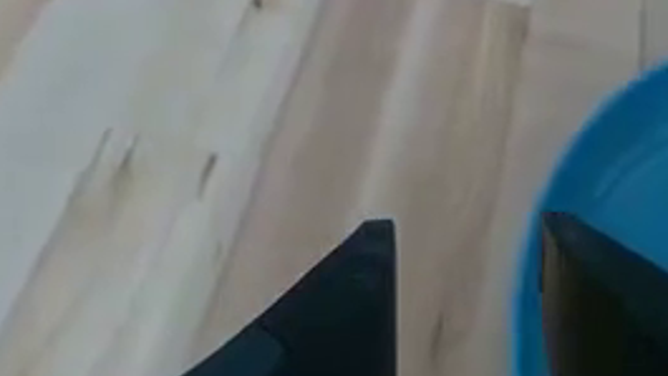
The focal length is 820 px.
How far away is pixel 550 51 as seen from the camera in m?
0.302

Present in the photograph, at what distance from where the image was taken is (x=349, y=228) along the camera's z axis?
26.2 cm

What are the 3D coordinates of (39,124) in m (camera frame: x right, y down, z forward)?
(-0.097, -0.021, 0.276)

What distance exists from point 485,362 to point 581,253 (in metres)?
0.158

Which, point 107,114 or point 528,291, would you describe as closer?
point 528,291

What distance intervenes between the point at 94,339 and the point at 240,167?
0.226 ft

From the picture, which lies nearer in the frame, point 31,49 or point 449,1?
point 31,49

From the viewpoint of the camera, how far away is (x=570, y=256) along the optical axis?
9.1 cm

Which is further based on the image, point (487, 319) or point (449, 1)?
point (449, 1)

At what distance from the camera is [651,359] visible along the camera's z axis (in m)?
0.070

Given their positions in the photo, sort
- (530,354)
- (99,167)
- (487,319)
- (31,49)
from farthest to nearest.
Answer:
1. (31,49)
2. (99,167)
3. (487,319)
4. (530,354)

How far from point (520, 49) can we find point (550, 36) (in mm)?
15

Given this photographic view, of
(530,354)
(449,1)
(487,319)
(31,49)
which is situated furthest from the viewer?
(449,1)

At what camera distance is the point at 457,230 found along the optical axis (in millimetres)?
263

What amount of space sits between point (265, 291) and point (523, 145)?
0.334 ft

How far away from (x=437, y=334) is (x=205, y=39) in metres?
0.135

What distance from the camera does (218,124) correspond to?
28.0 cm

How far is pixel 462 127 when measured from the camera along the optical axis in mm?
284

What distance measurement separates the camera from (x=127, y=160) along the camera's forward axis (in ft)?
0.889

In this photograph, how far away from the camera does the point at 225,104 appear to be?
28.4cm

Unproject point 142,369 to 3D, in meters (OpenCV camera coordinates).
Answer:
(-0.053, 0.050, 0.238)

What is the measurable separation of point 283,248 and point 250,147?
39 millimetres

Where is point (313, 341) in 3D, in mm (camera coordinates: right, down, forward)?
(-2, 13, 72)
